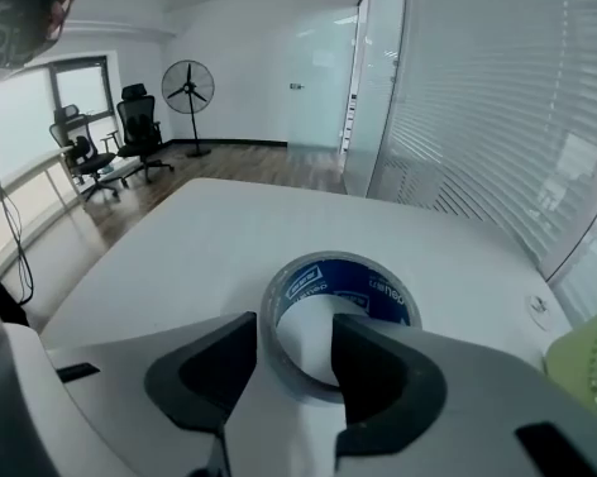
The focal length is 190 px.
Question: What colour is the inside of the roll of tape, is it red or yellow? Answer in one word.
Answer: Blue

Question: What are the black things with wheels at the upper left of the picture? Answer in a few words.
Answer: Two office chairs

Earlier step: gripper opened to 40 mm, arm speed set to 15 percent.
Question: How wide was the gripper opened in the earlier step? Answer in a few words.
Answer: 40 mm

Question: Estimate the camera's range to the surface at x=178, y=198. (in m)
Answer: 0.327

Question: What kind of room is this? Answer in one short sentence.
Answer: It looks like an office with a wooden floor and white walls.

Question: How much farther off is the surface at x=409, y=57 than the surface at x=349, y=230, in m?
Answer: 0.282

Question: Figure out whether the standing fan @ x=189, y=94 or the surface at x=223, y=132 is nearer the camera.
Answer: standing fan @ x=189, y=94

